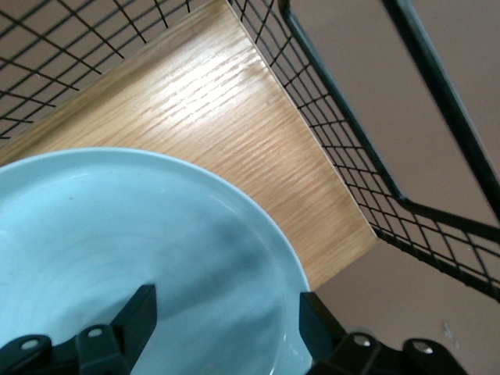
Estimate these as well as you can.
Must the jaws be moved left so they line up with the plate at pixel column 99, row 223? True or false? True.
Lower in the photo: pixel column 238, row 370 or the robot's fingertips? Pixel column 238, row 370.
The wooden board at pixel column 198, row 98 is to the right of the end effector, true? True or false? False.
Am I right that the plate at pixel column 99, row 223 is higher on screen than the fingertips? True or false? True.
